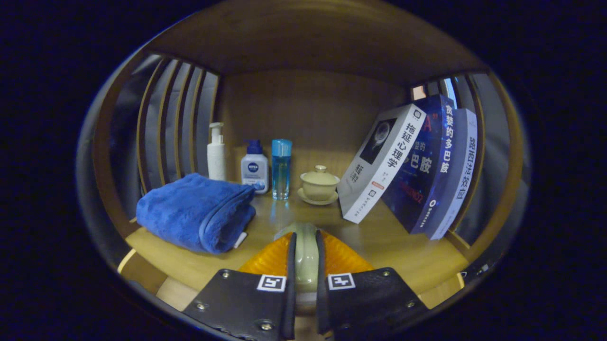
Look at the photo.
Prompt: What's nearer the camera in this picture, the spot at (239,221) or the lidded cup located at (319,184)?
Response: spot at (239,221)

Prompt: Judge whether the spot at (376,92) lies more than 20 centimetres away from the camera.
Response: yes

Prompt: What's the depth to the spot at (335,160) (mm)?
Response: 378

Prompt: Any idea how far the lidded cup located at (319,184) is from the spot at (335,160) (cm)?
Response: 12.3

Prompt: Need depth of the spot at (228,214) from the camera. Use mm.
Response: 161

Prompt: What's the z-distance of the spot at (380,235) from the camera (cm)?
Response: 21.4

